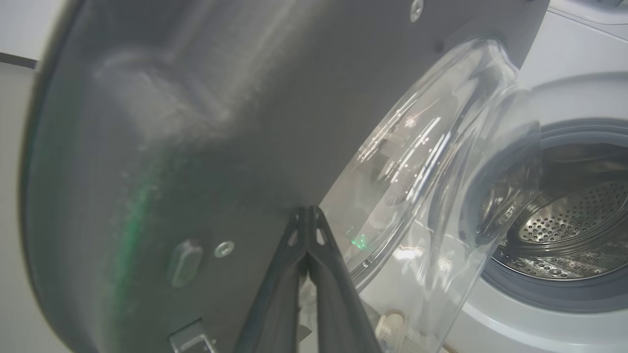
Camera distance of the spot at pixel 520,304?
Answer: 43.0 cm
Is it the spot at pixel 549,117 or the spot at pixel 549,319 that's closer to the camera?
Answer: the spot at pixel 549,117
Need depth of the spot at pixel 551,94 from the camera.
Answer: 31.8 cm
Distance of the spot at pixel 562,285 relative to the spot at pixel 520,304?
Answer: 7.7 cm
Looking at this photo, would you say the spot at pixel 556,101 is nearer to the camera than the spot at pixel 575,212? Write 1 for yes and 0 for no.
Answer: 1
